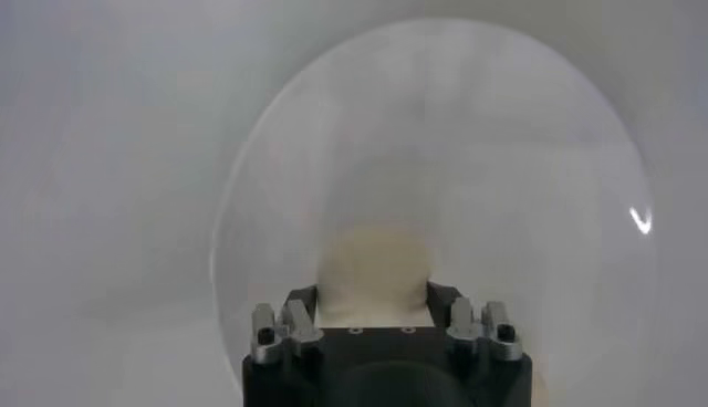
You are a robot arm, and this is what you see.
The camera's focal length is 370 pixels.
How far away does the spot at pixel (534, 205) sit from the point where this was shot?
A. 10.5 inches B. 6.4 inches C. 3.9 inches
A.
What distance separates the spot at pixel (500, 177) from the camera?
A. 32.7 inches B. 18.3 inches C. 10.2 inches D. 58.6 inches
C.
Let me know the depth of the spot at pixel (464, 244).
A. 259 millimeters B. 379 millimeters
A.
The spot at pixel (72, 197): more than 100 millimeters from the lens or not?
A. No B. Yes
B.
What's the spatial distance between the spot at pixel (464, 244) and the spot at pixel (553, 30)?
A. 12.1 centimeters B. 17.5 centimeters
B.
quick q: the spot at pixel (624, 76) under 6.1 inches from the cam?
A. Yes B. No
B.
